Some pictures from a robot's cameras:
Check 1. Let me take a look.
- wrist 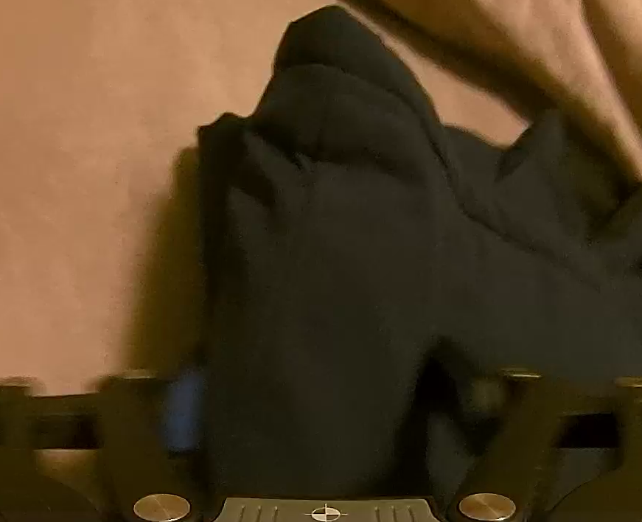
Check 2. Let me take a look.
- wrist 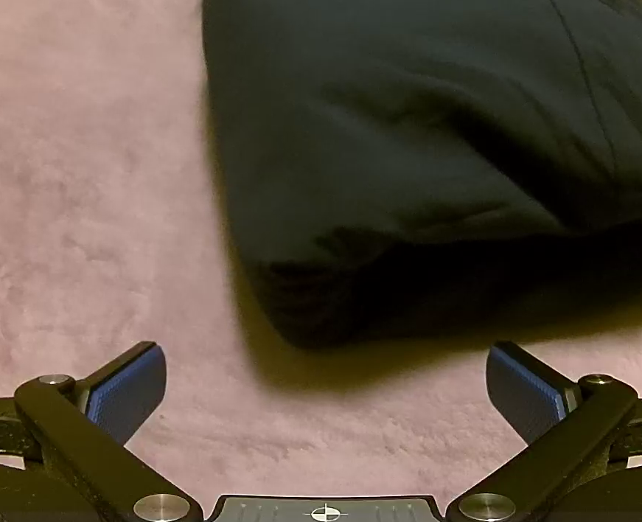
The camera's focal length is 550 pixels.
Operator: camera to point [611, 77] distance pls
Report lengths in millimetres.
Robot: 204 millimeters
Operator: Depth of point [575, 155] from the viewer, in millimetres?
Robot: 195 millimeters
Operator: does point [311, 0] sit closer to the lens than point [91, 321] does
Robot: yes
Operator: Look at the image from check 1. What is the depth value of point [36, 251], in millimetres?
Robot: 195 millimeters
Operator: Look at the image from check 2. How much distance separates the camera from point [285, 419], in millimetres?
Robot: 251 millimeters
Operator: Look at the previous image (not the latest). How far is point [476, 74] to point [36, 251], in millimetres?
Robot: 366 millimeters
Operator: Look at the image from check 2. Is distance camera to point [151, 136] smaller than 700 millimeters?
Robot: yes
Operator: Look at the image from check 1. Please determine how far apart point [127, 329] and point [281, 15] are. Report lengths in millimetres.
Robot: 243 millimeters
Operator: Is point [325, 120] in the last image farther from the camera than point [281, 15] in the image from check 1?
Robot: no
